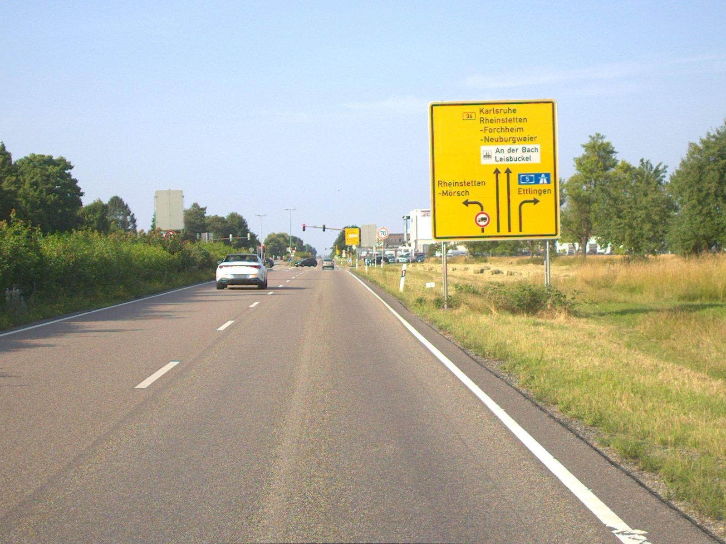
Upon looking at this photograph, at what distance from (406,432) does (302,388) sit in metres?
4.08

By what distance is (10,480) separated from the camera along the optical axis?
33.2ft

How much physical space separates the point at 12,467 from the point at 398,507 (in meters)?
3.03

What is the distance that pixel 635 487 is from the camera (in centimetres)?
994

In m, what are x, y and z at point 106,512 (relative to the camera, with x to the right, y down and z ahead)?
(-1.48, 1.38, 9.00)

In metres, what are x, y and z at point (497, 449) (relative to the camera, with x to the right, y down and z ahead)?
(1.03, 1.34, 11.83)

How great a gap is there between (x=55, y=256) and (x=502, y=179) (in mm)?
10510

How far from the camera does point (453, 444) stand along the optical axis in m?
12.2

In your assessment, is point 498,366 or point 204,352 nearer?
point 498,366

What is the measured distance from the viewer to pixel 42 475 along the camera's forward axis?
1026cm

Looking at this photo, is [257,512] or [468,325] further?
[468,325]

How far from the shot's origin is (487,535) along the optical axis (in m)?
8.33

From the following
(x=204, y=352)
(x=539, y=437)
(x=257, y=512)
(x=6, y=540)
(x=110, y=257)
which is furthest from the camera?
(x=110, y=257)

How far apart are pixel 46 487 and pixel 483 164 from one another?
1079 inches

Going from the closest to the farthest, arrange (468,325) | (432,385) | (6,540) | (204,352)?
1. (6,540)
2. (432,385)
3. (204,352)
4. (468,325)

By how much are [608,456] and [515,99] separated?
25.7 meters

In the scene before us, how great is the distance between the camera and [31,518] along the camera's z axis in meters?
8.75

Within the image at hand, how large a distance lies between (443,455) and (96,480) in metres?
2.74

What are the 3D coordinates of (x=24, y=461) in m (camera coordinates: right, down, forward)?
(-2.40, 1.33, 10.96)

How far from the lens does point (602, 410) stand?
14373mm

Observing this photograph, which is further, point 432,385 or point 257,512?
point 432,385

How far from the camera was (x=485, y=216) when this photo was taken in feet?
120

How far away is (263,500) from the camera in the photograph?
30.5 ft
